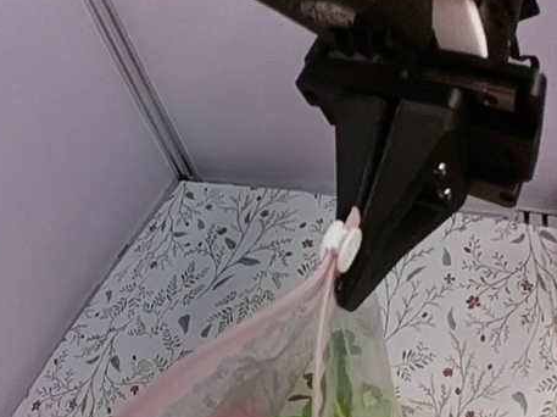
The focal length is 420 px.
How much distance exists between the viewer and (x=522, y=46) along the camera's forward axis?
1.433 feet

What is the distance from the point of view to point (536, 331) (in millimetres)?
410

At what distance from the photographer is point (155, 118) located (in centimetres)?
75.7

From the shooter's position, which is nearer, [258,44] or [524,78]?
[524,78]

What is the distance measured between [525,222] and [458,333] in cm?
22.6

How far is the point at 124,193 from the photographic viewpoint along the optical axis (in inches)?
28.35

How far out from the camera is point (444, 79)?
14.1 centimetres

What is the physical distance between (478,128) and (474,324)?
0.374 meters

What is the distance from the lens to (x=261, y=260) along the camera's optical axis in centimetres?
60.3

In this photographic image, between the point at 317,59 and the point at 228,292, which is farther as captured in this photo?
the point at 228,292

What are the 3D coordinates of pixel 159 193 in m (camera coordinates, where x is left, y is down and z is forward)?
(0.236, -0.032, 0.800)

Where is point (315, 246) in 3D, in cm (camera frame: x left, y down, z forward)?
(-5.3, 5.5, 59.6)

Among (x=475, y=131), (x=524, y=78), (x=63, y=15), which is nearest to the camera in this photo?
(x=524, y=78)

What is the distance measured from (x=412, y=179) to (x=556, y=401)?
1.281 ft

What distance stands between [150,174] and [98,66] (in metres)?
0.235

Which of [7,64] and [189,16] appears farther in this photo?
[189,16]

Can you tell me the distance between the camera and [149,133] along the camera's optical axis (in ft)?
2.501

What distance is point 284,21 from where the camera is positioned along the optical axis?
547 mm

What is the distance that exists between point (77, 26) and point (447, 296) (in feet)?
2.241

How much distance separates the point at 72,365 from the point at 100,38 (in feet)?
1.768

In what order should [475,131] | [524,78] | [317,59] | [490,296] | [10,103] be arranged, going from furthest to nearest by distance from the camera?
[10,103] → [490,296] → [317,59] → [475,131] → [524,78]

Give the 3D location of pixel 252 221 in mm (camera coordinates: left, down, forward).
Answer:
(41, 21, 668)

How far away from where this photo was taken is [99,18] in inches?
24.30
